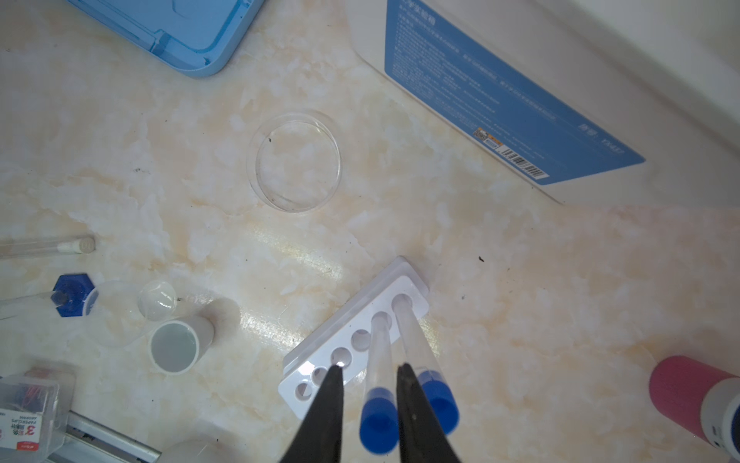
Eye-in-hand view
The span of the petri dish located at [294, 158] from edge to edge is 3.8 inches.
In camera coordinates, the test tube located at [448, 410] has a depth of 3.2 inches.
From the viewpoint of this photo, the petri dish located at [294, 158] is 10.4 inches away.
